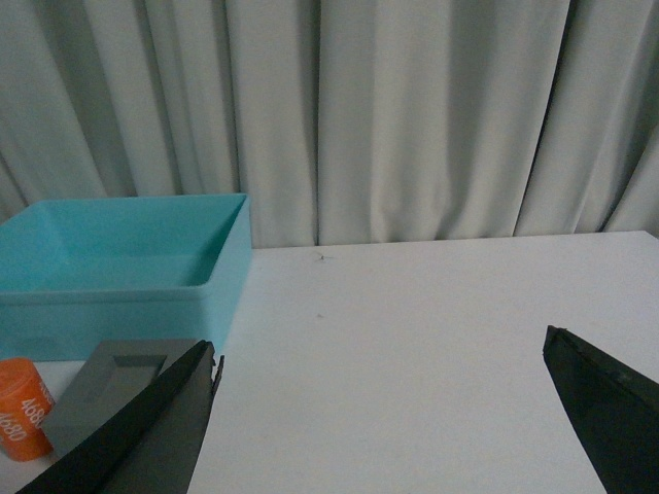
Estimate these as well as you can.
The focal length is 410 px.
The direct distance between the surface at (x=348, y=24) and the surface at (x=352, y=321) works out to 35cm.
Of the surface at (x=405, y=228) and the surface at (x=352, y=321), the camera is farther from the surface at (x=405, y=228).
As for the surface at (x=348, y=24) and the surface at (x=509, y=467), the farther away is the surface at (x=348, y=24).
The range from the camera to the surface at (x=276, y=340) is 49cm.
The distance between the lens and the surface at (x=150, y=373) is 36cm.
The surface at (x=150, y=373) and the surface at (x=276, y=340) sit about 16cm from each other.
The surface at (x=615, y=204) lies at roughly 66cm from the camera.
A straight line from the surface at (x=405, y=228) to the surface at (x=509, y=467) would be 39cm long.
